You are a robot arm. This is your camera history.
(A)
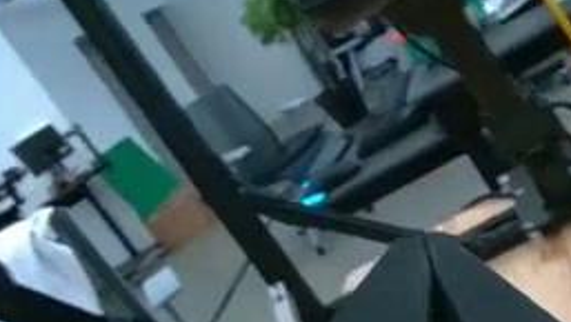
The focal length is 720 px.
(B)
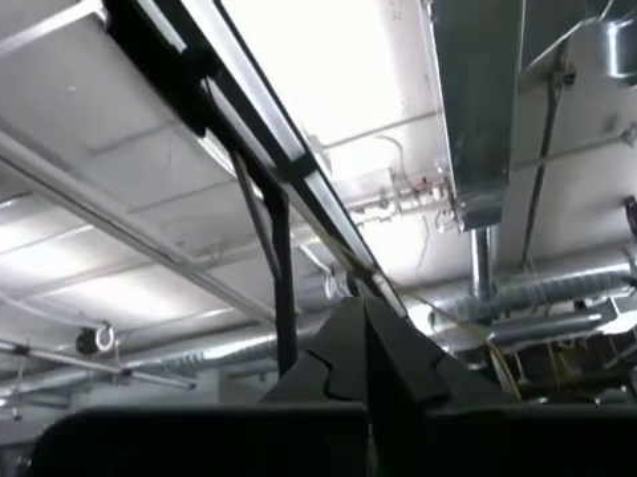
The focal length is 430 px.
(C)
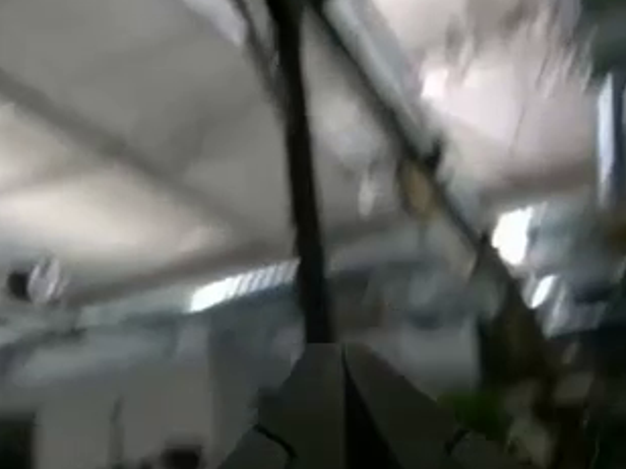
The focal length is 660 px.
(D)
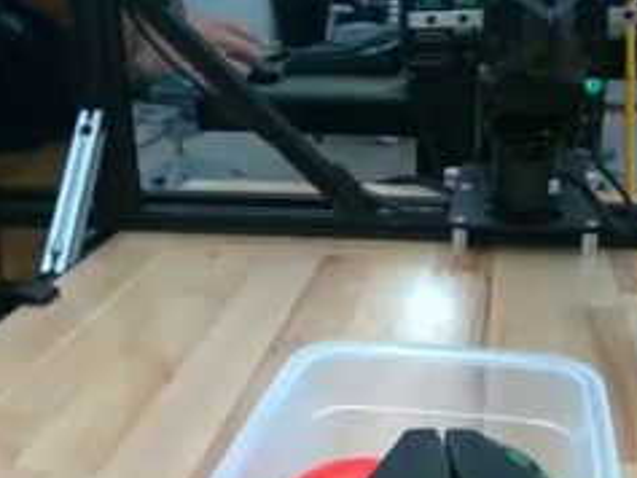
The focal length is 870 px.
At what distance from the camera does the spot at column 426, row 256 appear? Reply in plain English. That's 0.72 metres.
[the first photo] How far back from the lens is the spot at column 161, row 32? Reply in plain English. 5.16 metres, roughly.
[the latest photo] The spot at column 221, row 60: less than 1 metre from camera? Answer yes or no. Yes.
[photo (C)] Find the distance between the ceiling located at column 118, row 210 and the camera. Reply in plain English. The camera is 2.54 metres from the ceiling located at column 118, row 210.
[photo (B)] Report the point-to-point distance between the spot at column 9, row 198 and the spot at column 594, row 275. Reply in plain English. approx 5.14 metres
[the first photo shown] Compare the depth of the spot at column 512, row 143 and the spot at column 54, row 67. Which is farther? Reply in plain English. My answer is the spot at column 54, row 67.
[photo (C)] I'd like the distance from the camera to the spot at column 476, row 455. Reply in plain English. About 0.07 metres from the camera.
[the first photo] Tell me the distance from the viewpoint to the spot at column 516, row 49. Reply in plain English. About 1.17 metres.
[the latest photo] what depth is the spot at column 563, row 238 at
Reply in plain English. The spot at column 563, row 238 sits about 0.72 metres away.
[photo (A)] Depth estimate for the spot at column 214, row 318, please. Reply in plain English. Roughly 3.70 metres from the viewpoint.
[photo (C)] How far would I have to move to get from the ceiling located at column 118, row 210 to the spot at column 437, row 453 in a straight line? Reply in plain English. Close to 2.59 metres.
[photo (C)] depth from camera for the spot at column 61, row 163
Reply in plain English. It's roughly 2.18 metres from the lens.
